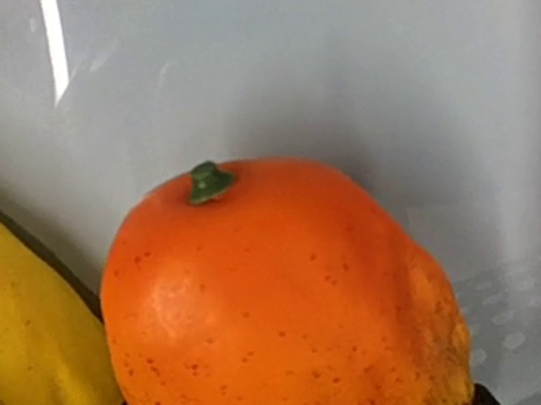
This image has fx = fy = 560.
camera to the surface at (74,137) longer than camera to the surface at (203,226)? (Y/N) -> Y
camera to the surface at (430,126) longer than camera to the surface at (523,360)? (Y/N) -> N
camera to the surface at (28,204) longer than camera to the surface at (252,347)? (Y/N) -> Y
How far does the camera sit from the surface at (487,288)? Give it in millimeters. -> 126 mm
Say how far the surface at (74,137) is from the surface at (487,288). Give it in millimeters. -> 98 mm
